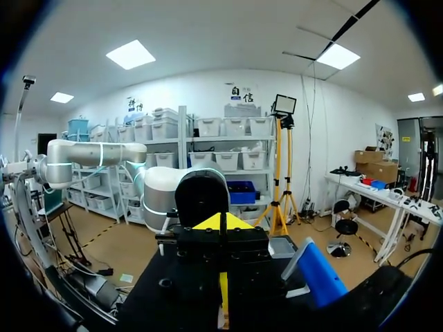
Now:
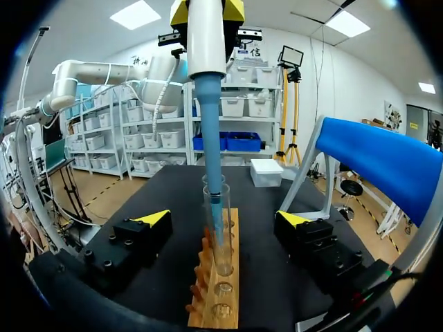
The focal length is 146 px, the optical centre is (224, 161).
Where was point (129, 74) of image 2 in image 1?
[122, 155]
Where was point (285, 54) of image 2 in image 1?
[278, 103]
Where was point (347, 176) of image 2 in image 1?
[342, 214]
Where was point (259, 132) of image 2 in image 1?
[253, 180]
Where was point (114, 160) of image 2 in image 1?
[110, 202]
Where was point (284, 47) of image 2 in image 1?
[278, 96]
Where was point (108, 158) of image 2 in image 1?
[104, 199]
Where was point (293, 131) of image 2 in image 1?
[287, 178]
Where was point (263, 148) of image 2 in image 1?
[258, 198]
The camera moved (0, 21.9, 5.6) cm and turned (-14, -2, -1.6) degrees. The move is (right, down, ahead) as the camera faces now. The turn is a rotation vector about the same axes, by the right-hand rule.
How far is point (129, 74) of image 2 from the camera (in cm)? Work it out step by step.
Match in image 1: (122, 155)
Lens distortion: too large to triangulate
Depth ≈ 45.7 cm
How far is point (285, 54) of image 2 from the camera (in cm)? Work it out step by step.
Match in image 1: (278, 103)
Lens distortion: too large to triangulate
Depth ≈ 116.8 cm
